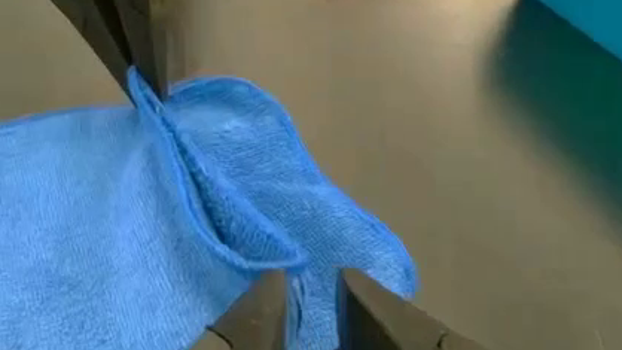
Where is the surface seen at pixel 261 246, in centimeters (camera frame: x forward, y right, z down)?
(15.3, -1.6, 2.3)

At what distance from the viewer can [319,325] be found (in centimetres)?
14.5

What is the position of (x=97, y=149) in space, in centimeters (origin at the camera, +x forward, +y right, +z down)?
(18.6, -8.6, -1.0)

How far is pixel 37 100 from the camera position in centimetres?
21.8

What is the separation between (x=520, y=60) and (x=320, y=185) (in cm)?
16.1

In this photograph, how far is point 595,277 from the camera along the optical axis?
182mm

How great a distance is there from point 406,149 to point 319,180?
58mm

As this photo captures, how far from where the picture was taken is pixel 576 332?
0.544ft

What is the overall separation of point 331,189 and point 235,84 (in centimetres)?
6.9

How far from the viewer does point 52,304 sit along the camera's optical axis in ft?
0.462

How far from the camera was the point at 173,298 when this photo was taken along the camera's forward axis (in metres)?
0.144

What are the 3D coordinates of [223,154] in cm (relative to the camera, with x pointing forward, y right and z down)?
(18.4, -3.4, -0.8)

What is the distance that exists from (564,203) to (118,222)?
0.579ft

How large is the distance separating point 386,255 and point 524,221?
0.236 ft

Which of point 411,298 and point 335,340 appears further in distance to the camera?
point 411,298

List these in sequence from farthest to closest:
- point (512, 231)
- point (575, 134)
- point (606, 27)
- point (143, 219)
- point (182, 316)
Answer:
point (606, 27)
point (575, 134)
point (512, 231)
point (143, 219)
point (182, 316)

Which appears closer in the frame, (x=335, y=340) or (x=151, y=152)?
(x=335, y=340)

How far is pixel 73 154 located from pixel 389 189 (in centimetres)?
12.9

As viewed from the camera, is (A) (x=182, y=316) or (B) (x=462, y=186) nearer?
(A) (x=182, y=316)

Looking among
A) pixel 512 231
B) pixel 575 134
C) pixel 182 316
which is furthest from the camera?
pixel 575 134

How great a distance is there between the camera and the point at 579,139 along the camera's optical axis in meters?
0.235

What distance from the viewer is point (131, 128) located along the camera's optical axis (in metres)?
0.194

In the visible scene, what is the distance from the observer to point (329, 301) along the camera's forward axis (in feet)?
0.492
